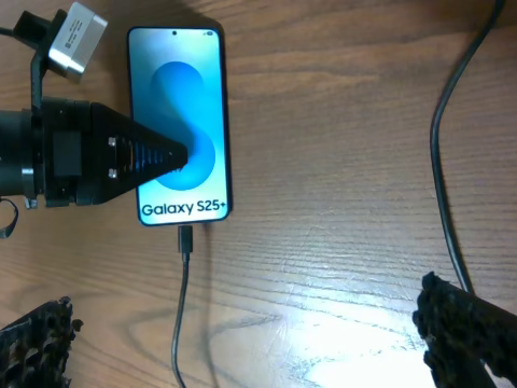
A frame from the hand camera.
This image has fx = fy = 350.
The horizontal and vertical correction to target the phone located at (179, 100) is 0.042 m left and 0.021 m up.
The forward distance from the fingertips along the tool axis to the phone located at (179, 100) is 0.216 m.
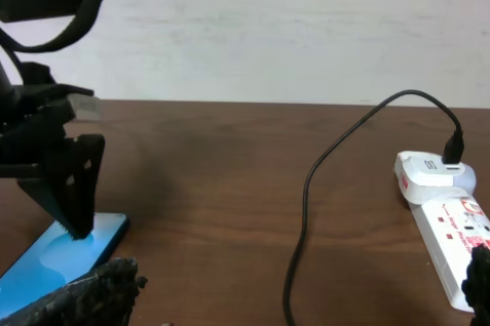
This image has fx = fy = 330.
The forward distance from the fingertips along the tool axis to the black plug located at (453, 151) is 0.230 m.
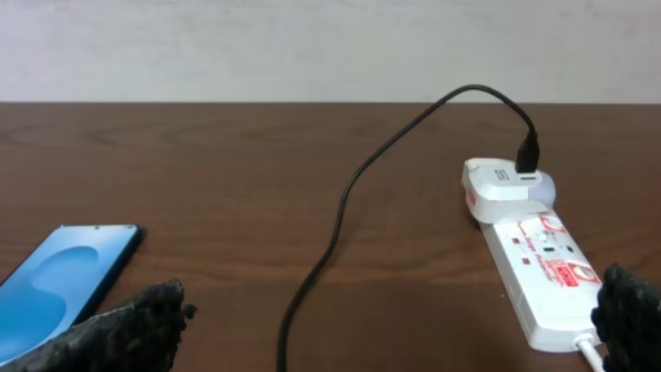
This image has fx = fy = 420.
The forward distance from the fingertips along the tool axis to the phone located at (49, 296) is 0.153 m.
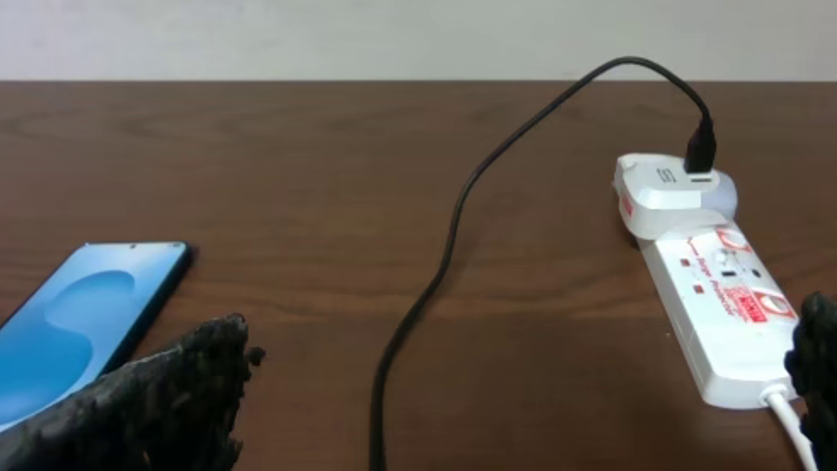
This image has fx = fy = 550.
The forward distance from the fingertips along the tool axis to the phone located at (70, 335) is 0.153 m.
